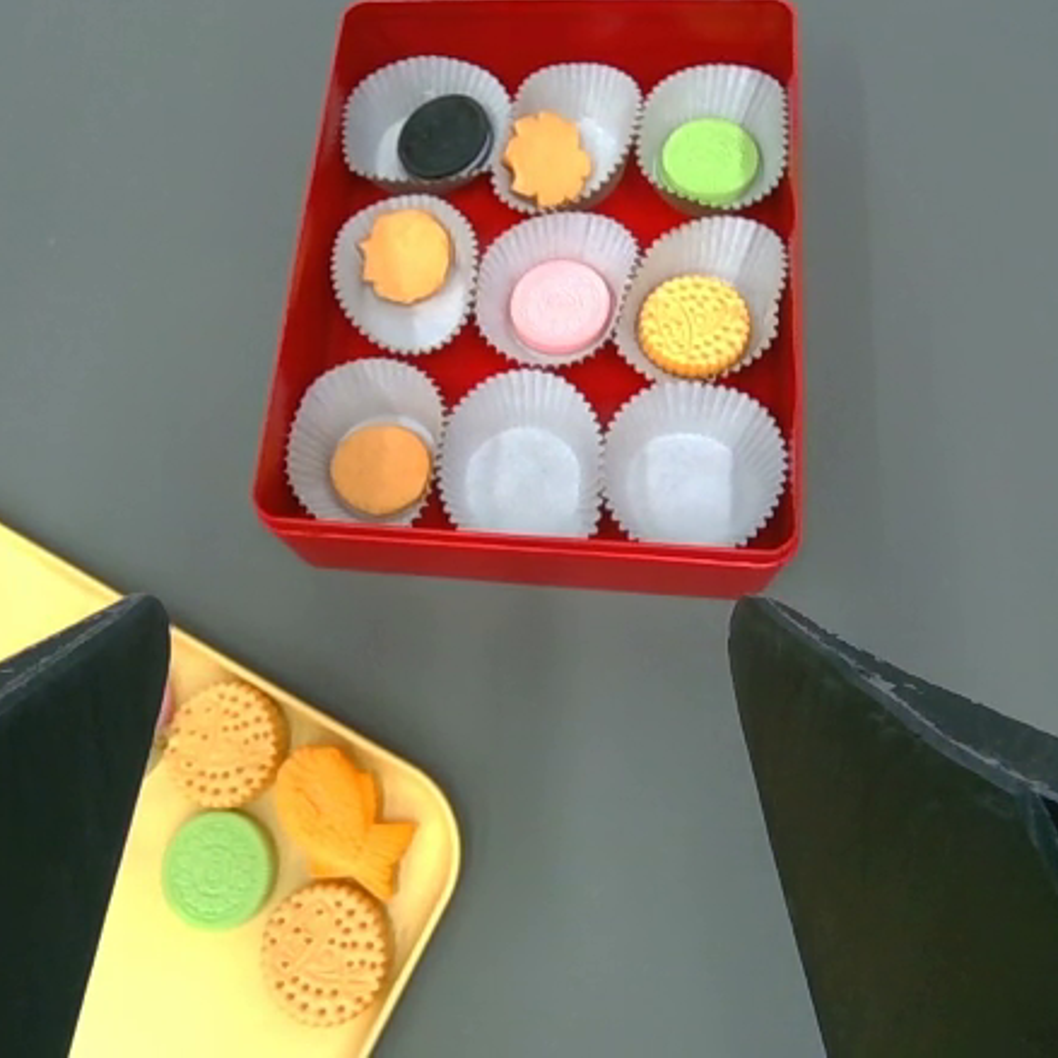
The real-world width of the dotted golden cookie near (692, 328) is close to four centimetres.
Width-wise, the scalloped orange cookie near (225, 745) comes in at five centimetres.
A straight line from the round orange cookie near (381, 461) to the red box near (509, 34) would be twenty-one centimetres long.
